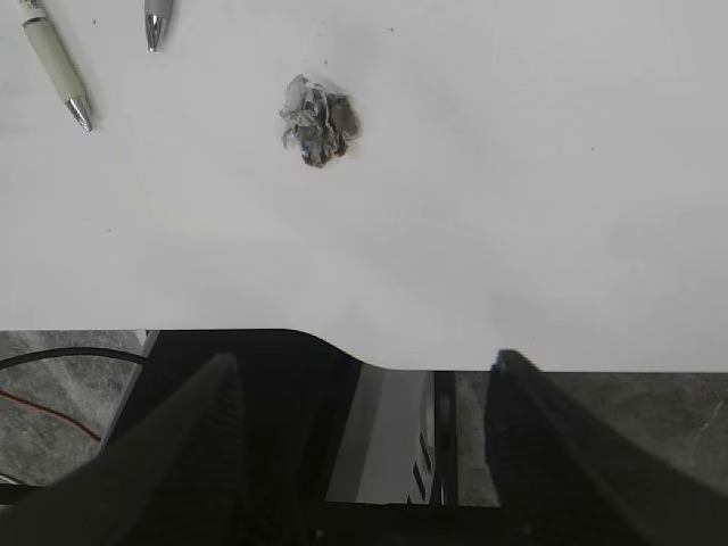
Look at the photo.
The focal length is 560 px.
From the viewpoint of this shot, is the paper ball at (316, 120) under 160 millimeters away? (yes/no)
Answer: No.
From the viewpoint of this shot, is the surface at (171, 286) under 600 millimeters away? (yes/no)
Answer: Yes.
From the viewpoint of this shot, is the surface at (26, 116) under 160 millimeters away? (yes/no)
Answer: No.
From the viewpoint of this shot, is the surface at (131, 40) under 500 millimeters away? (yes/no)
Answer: Yes.
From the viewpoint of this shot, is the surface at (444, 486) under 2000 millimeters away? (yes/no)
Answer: Yes.
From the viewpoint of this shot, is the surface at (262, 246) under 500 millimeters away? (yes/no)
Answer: Yes.
